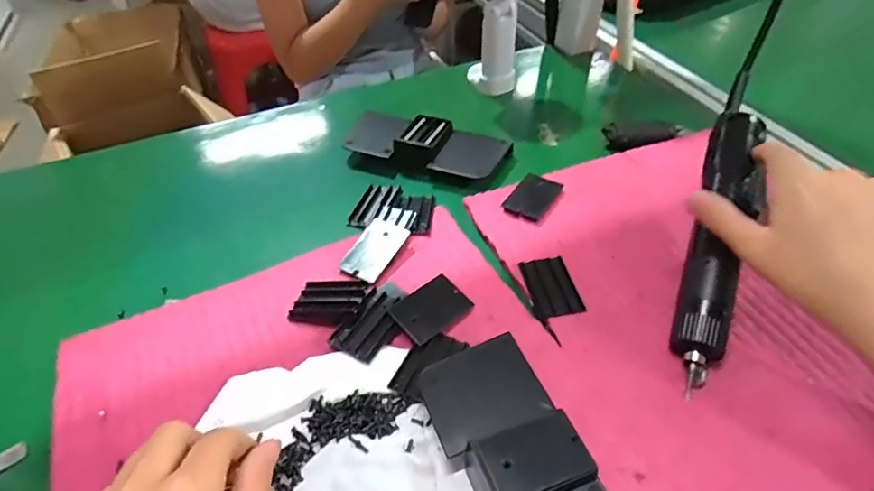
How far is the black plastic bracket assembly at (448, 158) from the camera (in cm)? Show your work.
Edges: (354, 124), (503, 160)
Real size ≈ 15.4 cm
Size in the image = sqrt((503 - 354)^2 + (160 - 124)^2) = 153 px
Focal length ≈ 520 px
Depth = focal length * real size / size in the image = 520 * 15.4 / 153 = 52.3 cm
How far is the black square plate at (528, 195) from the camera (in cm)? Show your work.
Edges: (547, 179), (517, 216)
Real size ≈ 4.4 cm
Size in the image = sqrt((547 - 517)^2 + (216 - 179)^2) = 48 px
Depth = focal length * real size / size in the image = 520 * 4.4 / 48 = 47.7 cm
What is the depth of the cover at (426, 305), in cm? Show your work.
Edges: (401, 328), (460, 290)
Real size ≈ 5.1 cm
Size in the image = sqrt((460 - 401)^2 + (328 - 290)^2) = 70 px
Depth = focal length * real size / size in the image = 520 * 5.1 / 70 = 37.9 cm
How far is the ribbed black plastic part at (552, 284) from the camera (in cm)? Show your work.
Edges: (542, 258), (562, 316)
Real size ≈ 4.6 cm
Size in the image = sqrt((562 - 542)^2 + (316 - 258)^2) = 61 px
Depth = focal length * real size / size in the image = 520 * 4.6 / 61 = 39.2 cm
